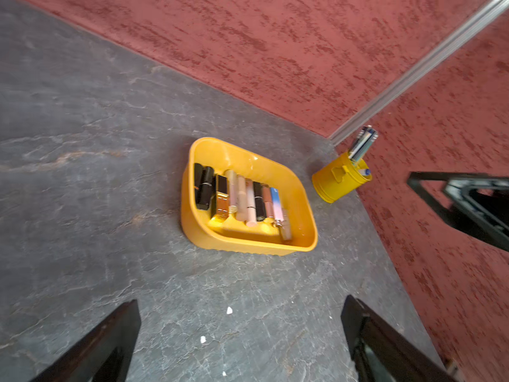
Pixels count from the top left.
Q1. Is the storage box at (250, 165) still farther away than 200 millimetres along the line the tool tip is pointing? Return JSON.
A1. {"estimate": true}

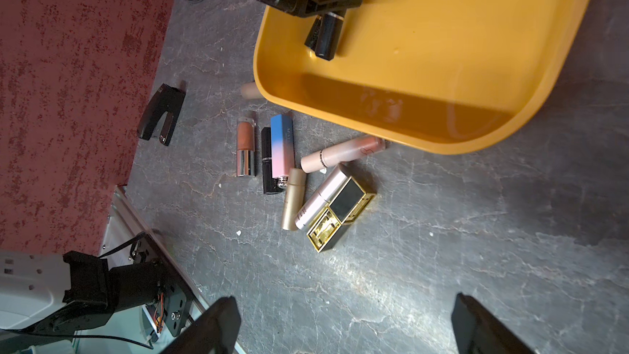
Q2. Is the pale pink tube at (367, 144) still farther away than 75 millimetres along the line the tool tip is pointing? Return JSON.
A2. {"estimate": true}

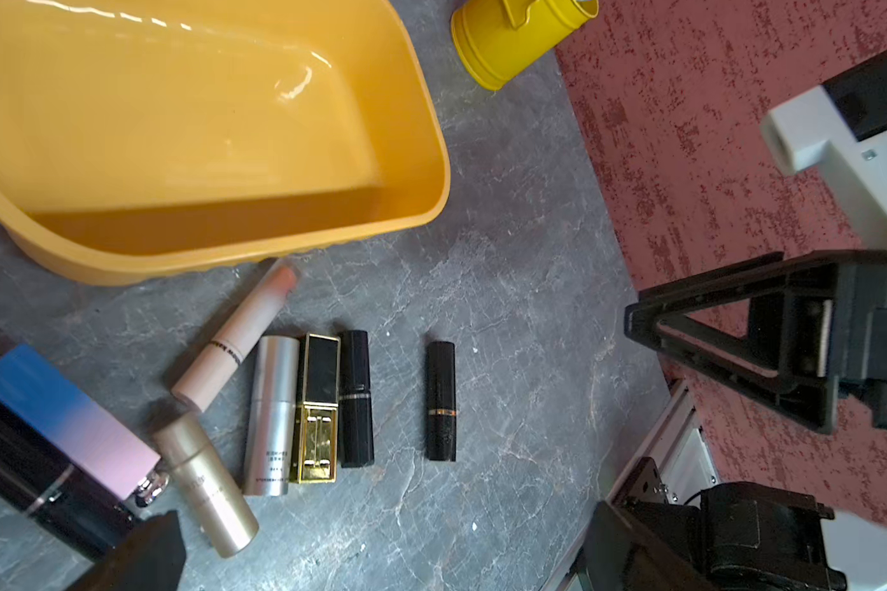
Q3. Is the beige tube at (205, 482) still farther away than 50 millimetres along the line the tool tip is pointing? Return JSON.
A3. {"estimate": true}

